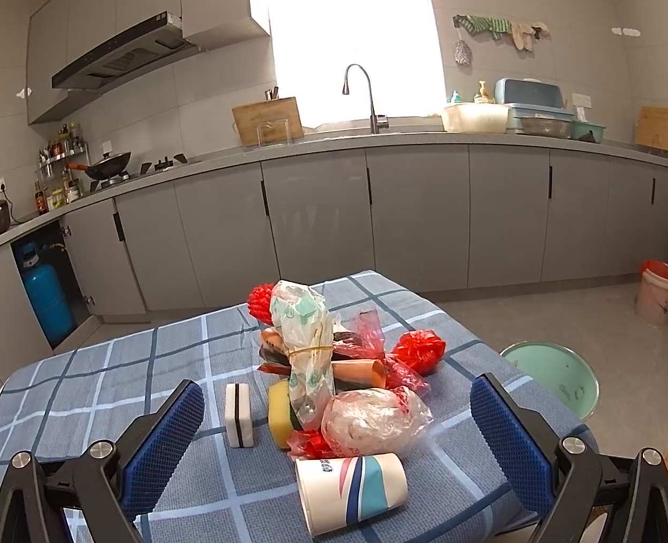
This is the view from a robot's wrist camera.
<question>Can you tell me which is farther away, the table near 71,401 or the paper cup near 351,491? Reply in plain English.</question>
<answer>Of the table near 71,401 and the paper cup near 351,491, the one with the larger depth is the table.</answer>
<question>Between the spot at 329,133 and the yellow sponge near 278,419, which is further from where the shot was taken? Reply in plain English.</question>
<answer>Looking at the yellow sponge near 278,419 and the spot at 329,133, the one further back is the spot at 329,133.</answer>
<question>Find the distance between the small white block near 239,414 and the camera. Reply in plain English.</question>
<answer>Along the camera's viewing axis, the small white block near 239,414 is 30.9 cm out.</answer>
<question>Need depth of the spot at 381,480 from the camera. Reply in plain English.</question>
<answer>The distance from the camera to the spot at 381,480 comes out to 22.7 cm.</answer>
